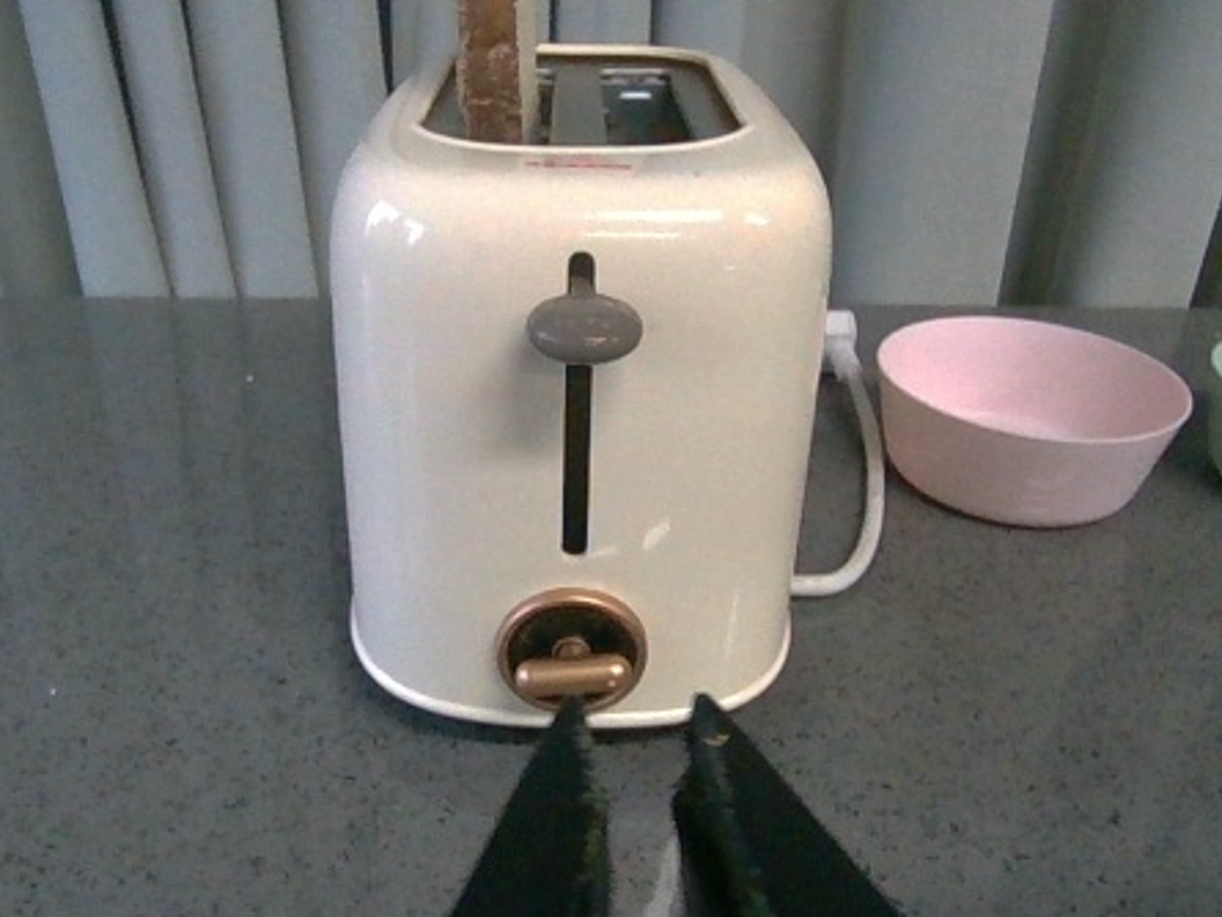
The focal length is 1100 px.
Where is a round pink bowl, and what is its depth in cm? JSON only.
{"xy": [973, 437], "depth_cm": 39.5}
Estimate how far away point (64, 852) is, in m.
0.281
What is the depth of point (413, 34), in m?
0.562
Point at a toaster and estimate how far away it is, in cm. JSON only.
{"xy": [578, 314], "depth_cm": 22.3}
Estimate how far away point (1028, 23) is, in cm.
54.7
